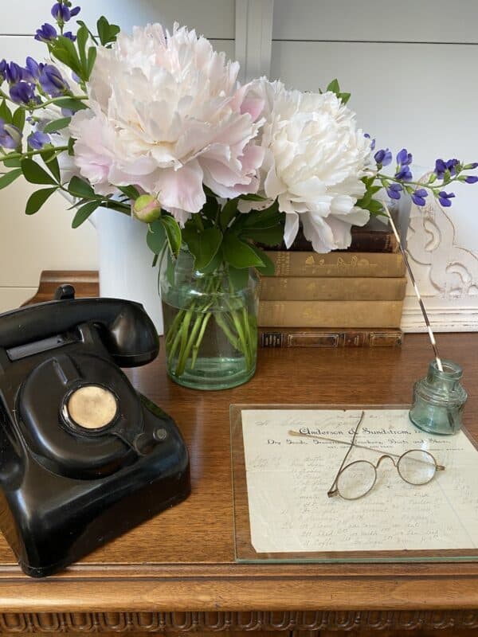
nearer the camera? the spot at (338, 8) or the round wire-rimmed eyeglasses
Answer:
It looks like the round wire-rimmed eyeglasses is nearer.
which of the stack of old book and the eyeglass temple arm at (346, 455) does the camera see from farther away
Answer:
The more distant is the stack of old book.
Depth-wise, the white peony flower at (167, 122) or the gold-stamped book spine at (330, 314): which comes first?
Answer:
The nearer one is the white peony flower.
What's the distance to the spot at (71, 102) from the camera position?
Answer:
Roughly 885 millimeters from the viewpoint.
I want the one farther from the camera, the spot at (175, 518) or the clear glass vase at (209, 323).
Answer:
That's the clear glass vase at (209, 323).
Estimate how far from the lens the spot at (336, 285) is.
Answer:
It's about 1140 millimeters away.
